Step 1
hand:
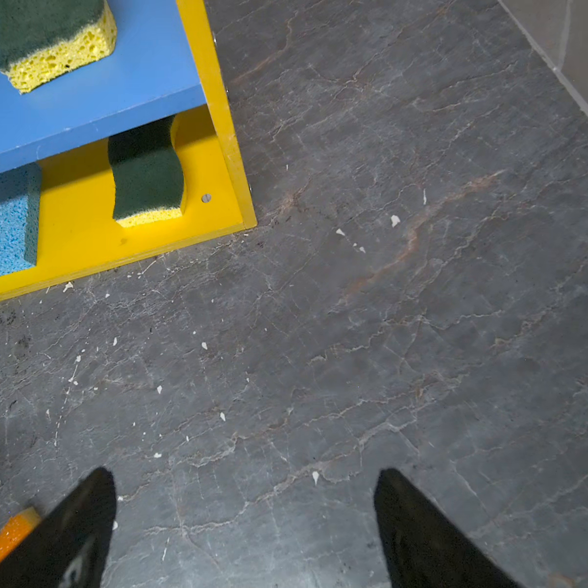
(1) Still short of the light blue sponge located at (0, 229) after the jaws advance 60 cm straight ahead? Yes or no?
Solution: No
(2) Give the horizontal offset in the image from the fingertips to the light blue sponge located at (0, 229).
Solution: Best guess: 24.3 cm to the left.
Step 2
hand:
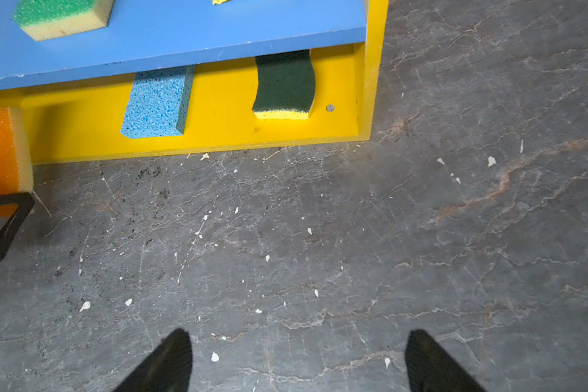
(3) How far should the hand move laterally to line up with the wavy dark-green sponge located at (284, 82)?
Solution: It's 1.2 cm to the left.
